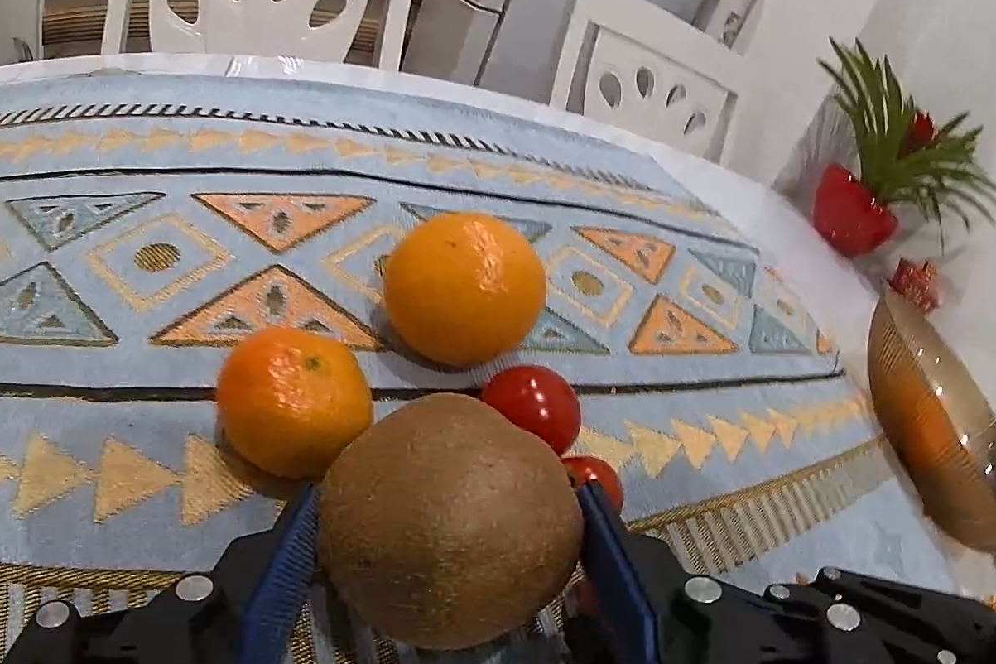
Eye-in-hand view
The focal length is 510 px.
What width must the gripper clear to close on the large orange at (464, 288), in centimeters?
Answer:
5.9 centimeters
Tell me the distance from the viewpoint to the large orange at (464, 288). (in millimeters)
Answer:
164 millimeters
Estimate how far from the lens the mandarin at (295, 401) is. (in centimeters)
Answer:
12.5 centimeters
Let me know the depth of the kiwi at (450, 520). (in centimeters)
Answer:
9.3 centimeters
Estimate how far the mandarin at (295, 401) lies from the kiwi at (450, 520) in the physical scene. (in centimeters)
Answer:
5.4 centimeters
